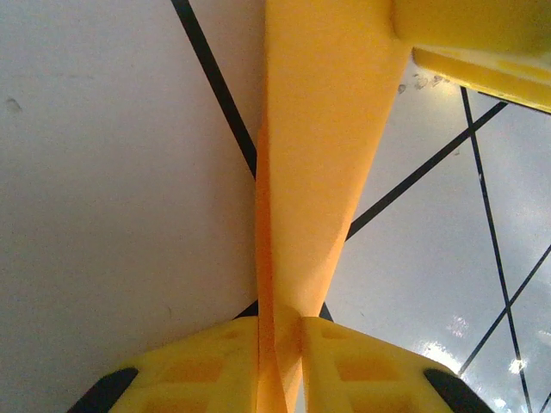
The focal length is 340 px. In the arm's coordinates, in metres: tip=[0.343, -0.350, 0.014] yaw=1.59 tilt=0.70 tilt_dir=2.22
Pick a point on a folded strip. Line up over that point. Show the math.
Folded strip: pixel (318, 129)
Going straight down, the gripper lands at: (279, 332)
Offset right in the picture ≈ 0.008 m
Offset up in the picture ≈ 0.055 m
Picture right, in the arm's axes = (cos(yaw), sin(yaw)) = (cos(1.59), sin(1.59)) = (-0.019, 1.000)
Picture up, in the arm's axes = (-sin(yaw), cos(yaw)) = (-1.000, -0.019)
Move = offset right · picture right + offset up · picture up = 0.008 · (-0.019, 1.000) + 0.055 · (-1.000, -0.019) = (-0.055, 0.007) m
Goal = tip + move = (0.343, -0.350) + (-0.055, 0.007) = (0.288, -0.343) m
Distance to move = √((-0.055)² + 0.007²) = 0.055 m
Lined up to begin with (within 0.02 m)? 0.055 ≥ 0.02, so no
